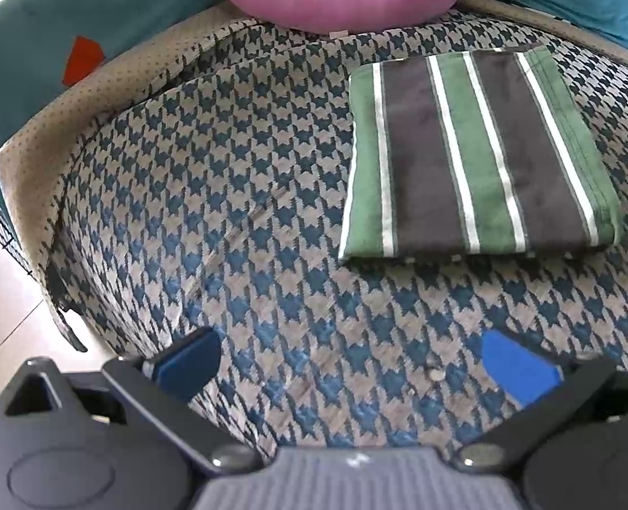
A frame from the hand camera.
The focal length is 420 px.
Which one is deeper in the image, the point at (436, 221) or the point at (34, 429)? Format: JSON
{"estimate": "point at (436, 221)"}

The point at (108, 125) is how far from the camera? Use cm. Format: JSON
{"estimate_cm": 35.3}

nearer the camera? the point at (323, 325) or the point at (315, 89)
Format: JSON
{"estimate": "point at (323, 325)"}

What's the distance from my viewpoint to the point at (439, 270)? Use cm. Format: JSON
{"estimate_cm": 24.3}

